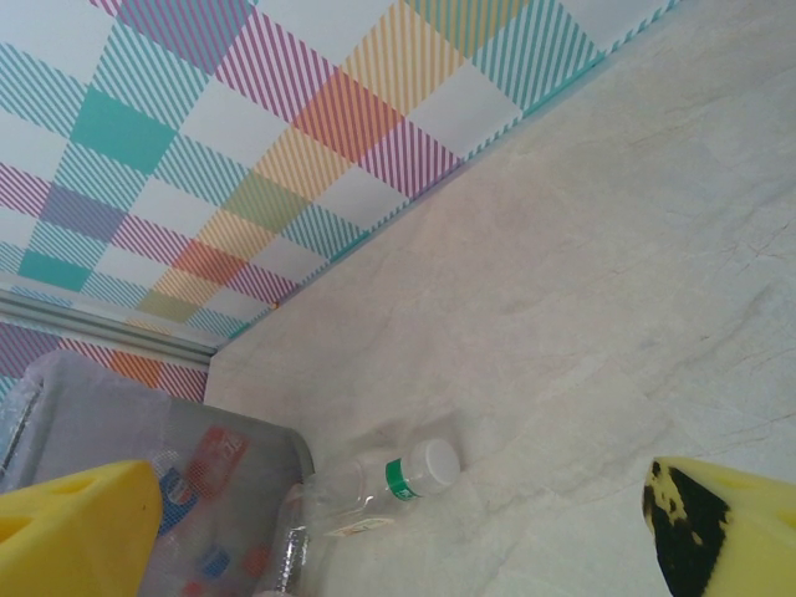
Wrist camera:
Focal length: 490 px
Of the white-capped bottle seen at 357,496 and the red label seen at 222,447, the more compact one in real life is the red label.
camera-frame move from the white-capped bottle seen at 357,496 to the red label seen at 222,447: 0.147 m to the left, 0.023 m up and 0.072 m forward
